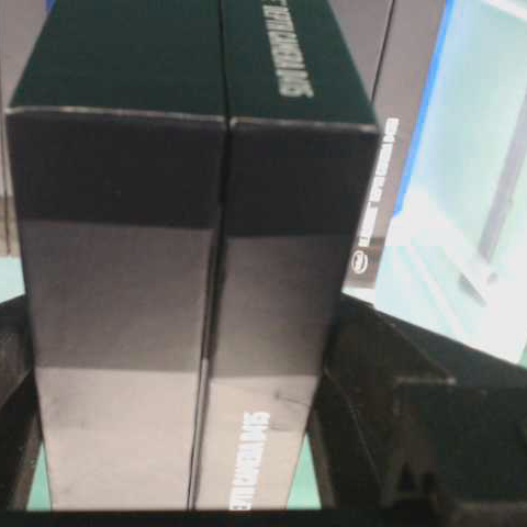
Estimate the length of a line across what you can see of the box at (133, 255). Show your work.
Physical size ≈ 3.0 cm
Edge pixels: (22, 255), (214, 255)
Size in the image = 214 - 22 = 192 px
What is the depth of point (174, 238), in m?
0.109
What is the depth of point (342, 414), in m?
0.127
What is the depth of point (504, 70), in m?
0.325
